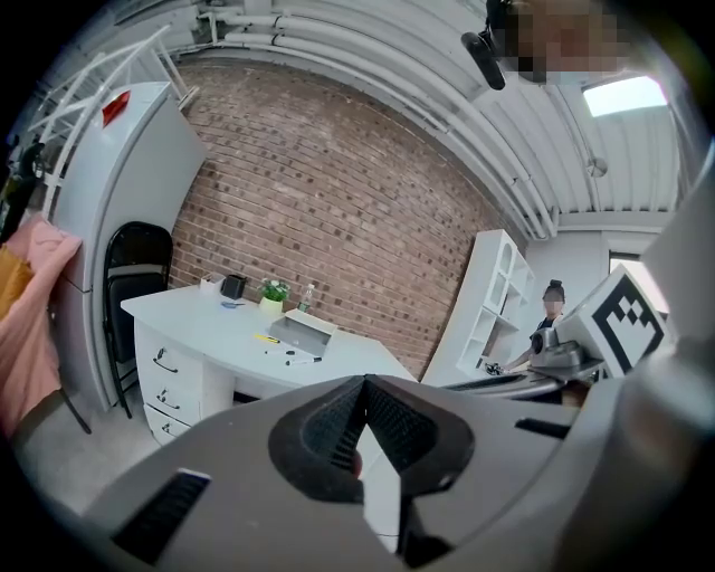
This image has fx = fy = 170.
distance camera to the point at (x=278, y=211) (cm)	90
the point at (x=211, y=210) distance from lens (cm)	77
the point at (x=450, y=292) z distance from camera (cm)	138
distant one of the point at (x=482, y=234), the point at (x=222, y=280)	point at (x=482, y=234)
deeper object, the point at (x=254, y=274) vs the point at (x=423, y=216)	point at (x=423, y=216)
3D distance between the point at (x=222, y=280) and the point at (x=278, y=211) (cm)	52
